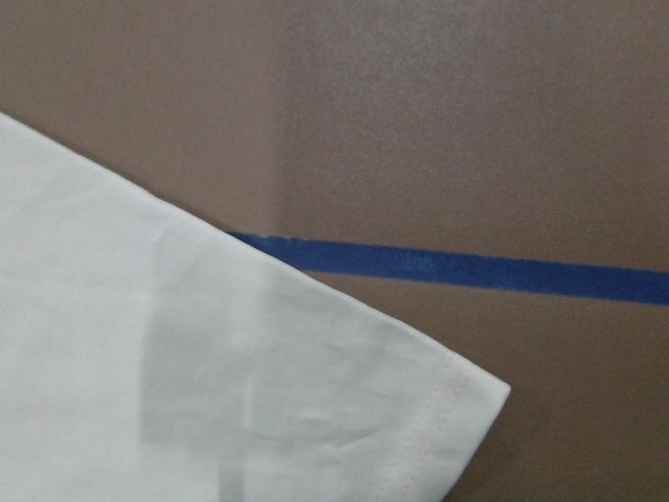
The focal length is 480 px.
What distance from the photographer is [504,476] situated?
14.9 centimetres

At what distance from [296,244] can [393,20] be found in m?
0.077

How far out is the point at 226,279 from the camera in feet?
0.510

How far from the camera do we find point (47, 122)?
0.161 metres

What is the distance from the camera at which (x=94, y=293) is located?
0.521 feet

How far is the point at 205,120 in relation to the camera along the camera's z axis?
157mm

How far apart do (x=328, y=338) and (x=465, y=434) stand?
0.050 meters

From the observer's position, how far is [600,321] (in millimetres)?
147

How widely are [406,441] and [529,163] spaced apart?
0.307 ft

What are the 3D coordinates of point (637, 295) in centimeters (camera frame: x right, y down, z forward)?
(9.1, 1.4, 14.6)

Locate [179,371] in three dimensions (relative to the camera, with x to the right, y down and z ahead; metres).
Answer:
(-0.051, 0.040, 0.157)

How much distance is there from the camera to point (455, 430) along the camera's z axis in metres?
0.145

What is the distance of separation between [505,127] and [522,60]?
2.1 cm

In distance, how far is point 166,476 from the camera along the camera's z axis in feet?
0.513

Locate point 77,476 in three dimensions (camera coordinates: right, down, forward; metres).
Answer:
(-0.085, 0.075, 0.158)

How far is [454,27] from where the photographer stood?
15.1cm

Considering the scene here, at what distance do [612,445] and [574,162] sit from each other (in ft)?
0.285

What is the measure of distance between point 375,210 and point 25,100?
0.123 m
